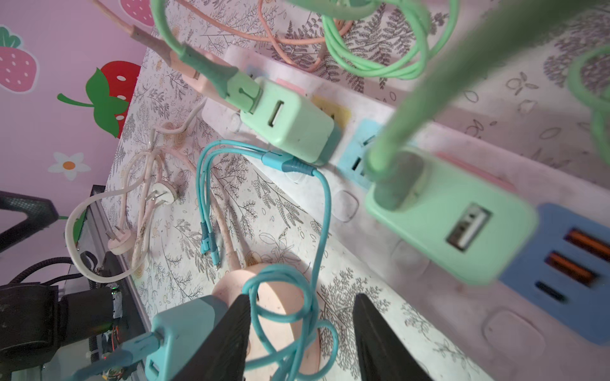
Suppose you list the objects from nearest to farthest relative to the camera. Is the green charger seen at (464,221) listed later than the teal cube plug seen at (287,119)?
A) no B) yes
A) no
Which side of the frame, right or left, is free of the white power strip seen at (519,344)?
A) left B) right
A) left
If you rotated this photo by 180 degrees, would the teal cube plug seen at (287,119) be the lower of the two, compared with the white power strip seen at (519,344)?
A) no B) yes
B) yes
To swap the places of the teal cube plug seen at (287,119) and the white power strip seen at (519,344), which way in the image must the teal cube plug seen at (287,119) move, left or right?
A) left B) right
B) right
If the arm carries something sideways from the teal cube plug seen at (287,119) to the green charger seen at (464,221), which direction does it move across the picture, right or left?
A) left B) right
B) right
